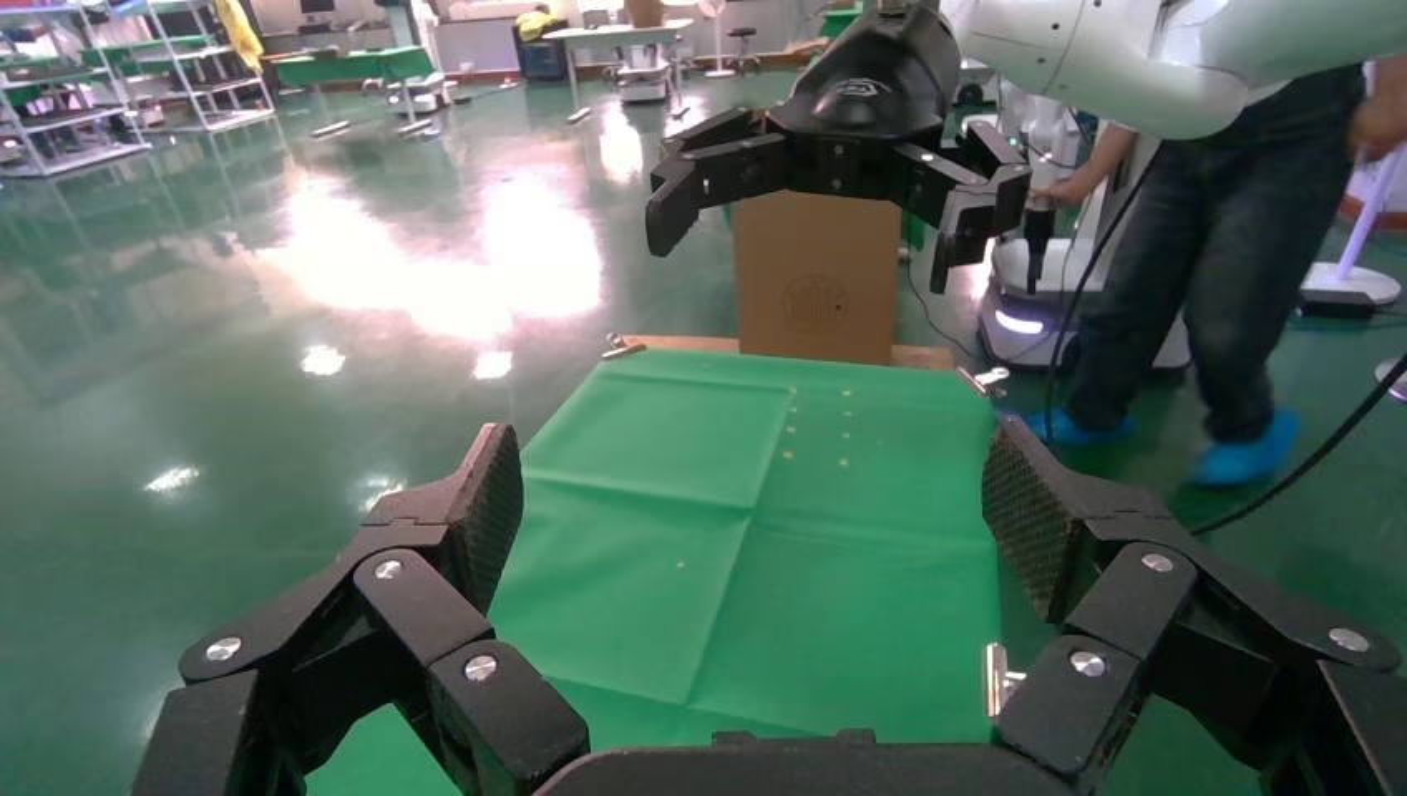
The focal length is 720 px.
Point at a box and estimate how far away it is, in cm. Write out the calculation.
Position in the image: (813, 241)
Edges: (737, 270), (896, 282)
Span in the image = √((896 − 737)² + (282 − 270)²) = 159 px
Actual span ≈ 42.1 cm
Distance = focal length × actual span ÷ span in the image = 720 × 42.1 ÷ 159 = 190.6 cm
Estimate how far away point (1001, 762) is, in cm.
7.2
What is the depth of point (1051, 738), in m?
0.07
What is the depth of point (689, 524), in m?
0.82
